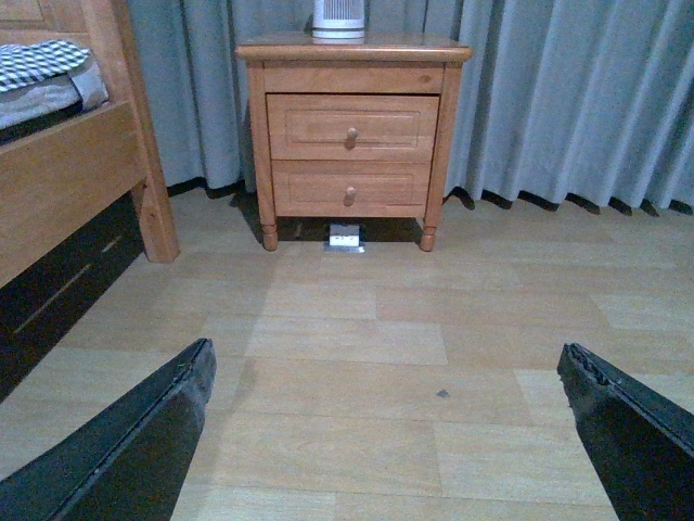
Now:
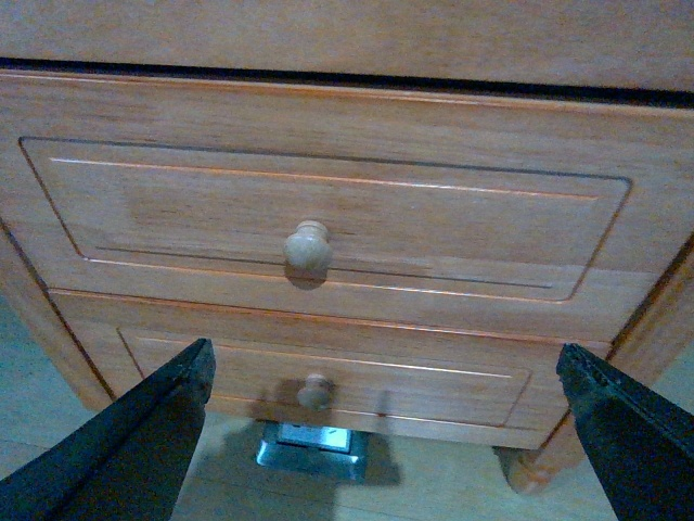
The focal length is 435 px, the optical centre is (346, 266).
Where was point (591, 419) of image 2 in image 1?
on the gripper
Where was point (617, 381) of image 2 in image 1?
on the gripper
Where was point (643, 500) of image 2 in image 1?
on the gripper
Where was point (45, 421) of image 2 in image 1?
hidden
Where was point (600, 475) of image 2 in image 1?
on the gripper
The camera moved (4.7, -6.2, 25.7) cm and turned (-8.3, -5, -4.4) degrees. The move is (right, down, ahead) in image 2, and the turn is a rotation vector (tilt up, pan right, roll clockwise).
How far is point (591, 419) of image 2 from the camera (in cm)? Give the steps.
In image 1: it moves with the camera, so can't triangulate
Estimated depth ≈ 9.0 cm
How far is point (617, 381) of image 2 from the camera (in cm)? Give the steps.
In image 1: it moves with the camera, so can't triangulate
Estimated depth ≈ 8.4 cm
